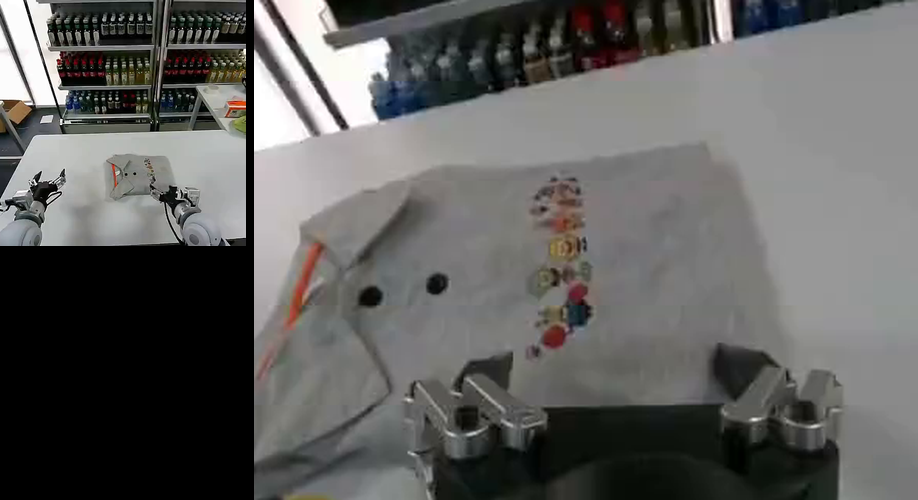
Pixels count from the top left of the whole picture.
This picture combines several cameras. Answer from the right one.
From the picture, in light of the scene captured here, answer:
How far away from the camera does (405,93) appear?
1363mm

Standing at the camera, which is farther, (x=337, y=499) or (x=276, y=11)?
(x=276, y=11)

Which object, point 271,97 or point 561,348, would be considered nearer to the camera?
point 561,348

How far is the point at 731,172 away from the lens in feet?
1.147

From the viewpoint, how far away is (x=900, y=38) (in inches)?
16.76

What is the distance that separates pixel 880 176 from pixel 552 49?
1.087 m

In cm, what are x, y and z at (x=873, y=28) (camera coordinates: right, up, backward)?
(25.9, 19.8, -44.9)

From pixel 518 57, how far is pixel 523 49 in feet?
0.097

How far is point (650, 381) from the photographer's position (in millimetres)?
247

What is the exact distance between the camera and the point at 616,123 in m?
0.435

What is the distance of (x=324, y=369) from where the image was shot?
0.297m

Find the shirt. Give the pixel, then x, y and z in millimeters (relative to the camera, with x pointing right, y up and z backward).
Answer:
[523,299], at (-36, -29, -299)

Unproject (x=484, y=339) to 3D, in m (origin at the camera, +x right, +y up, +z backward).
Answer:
(-0.056, -0.049, -0.286)

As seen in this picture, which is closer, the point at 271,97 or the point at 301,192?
the point at 301,192

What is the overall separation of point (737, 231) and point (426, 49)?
1365 millimetres

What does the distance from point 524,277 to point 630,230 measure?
0.233ft

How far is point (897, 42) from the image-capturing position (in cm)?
42.1

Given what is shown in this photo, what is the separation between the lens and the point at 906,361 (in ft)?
0.723
